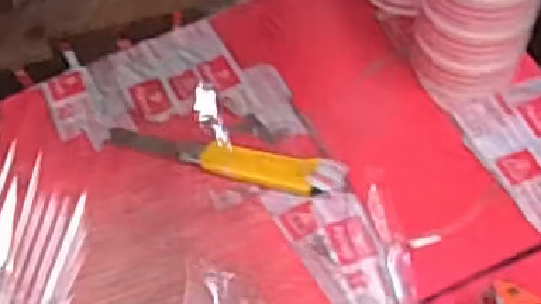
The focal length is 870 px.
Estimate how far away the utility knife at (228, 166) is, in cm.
82.4
